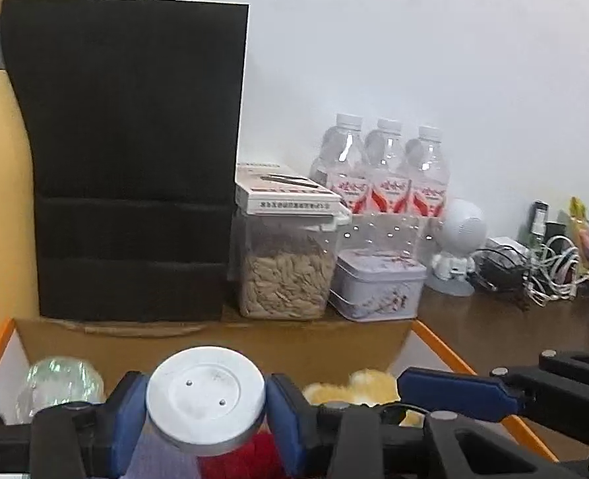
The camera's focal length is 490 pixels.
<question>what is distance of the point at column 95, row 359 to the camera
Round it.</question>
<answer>13 in</answer>
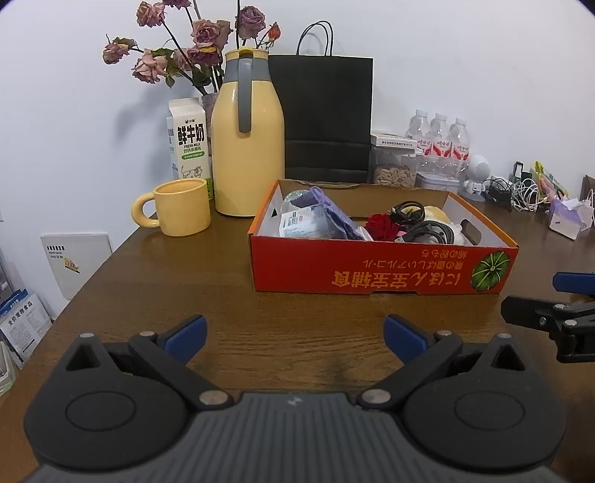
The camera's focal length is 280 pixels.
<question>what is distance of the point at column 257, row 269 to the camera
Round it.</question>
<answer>12 in</answer>
